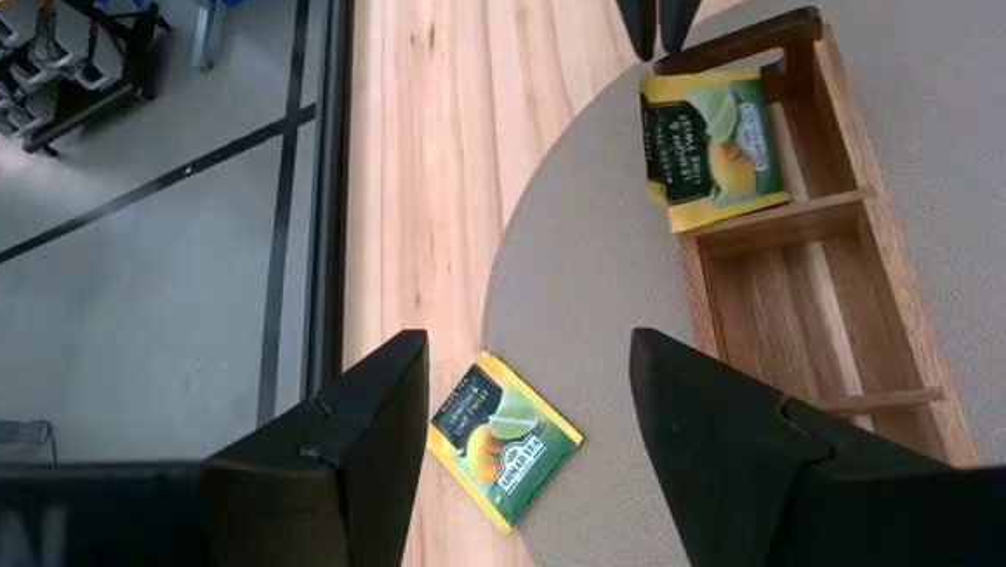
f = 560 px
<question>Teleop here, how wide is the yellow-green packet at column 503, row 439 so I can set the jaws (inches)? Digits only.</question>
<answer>2.9</answer>
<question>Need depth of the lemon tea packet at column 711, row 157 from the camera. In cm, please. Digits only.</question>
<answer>24.3</answer>
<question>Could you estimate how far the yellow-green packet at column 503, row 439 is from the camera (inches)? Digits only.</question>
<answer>11.9</answer>
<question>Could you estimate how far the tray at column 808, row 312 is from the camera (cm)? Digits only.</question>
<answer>24.9</answer>
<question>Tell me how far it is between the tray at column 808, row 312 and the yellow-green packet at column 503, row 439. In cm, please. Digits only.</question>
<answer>16.2</answer>
